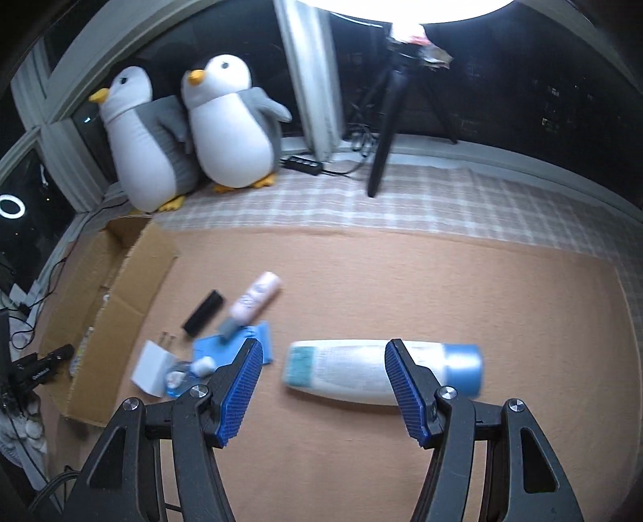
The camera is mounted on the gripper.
Q: What is the depth value of the point at (153,114)?
A) 95.4 centimetres B) 186.8 centimetres C) 24.9 centimetres D) 48.8 centimetres
A: C) 24.9 centimetres
Q: What's the depth of the point at (355,302) in this frame?
A) 41.2 centimetres B) 21.4 centimetres
A: B) 21.4 centimetres
Q: Next, the distance between the point at (512,384) and the point at (350,371).
A) 62.7 centimetres B) 6.7 centimetres C) 29.8 centimetres D) 14.1 centimetres
A: D) 14.1 centimetres
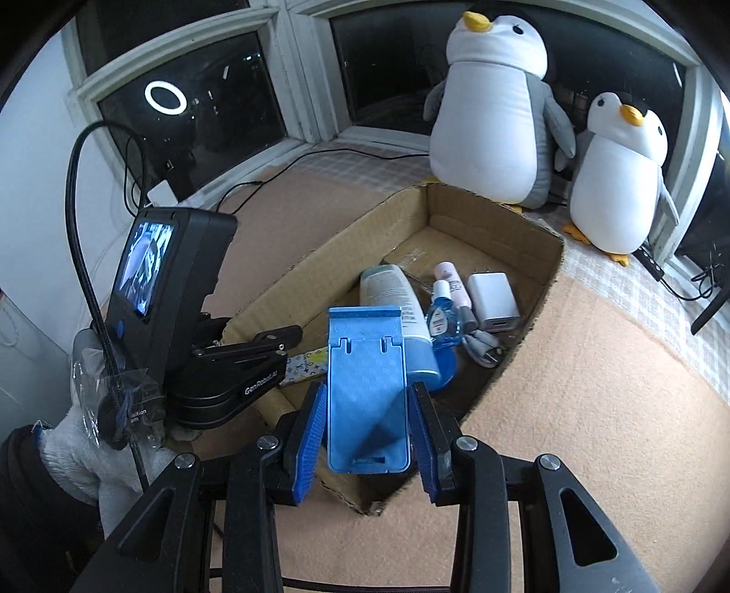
Q: What is the depth value of the point at (437,150)?
A) 18.1 centimetres B) 10.1 centimetres C) 32.5 centimetres
A: C) 32.5 centimetres
Q: What's the depth of the point at (251,277) in this frame?
A) 19.9 centimetres B) 12.4 centimetres C) 31.9 centimetres D) 51.3 centimetres
A: C) 31.9 centimetres
Q: Next, the distance between the point at (251,277) and the point at (437,150).
A) 29.4 centimetres B) 44.3 centimetres C) 19.6 centimetres
A: A) 29.4 centimetres
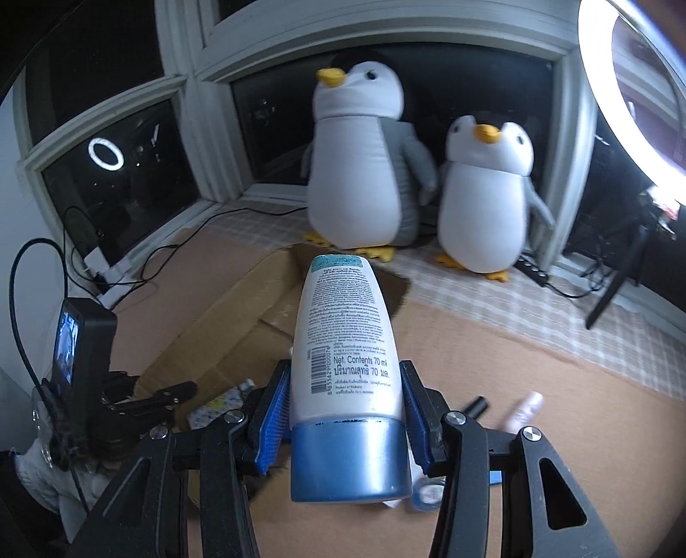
Q: What is the depth value of the point at (552,431)?
A) 36.8 centimetres B) 17.2 centimetres
A: B) 17.2 centimetres
Q: What's the depth of the point at (524,310) in this frame?
A) 18.8 centimetres B) 27.9 centimetres C) 41.6 centimetres
A: B) 27.9 centimetres
Q: Next, the distance between the point at (524,310) and the point at (388,264).
A) 19.8 centimetres B) 13.1 centimetres
A: A) 19.8 centimetres
